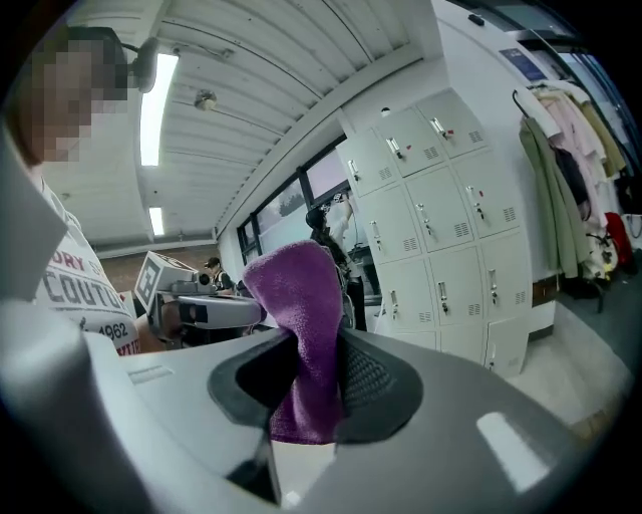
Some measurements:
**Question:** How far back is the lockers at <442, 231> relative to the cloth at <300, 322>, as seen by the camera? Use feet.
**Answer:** About 2.0 feet.

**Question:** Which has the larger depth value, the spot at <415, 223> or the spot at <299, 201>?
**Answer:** That would be the spot at <299, 201>.

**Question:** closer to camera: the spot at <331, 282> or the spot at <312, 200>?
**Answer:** The spot at <331, 282> is closer to the camera.

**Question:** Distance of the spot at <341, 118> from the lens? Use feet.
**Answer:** It's about 4.5 feet away.

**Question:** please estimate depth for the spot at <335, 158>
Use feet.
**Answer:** Roughly 6.3 feet.

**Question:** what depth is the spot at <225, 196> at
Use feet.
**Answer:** Depth: 9.1 feet.

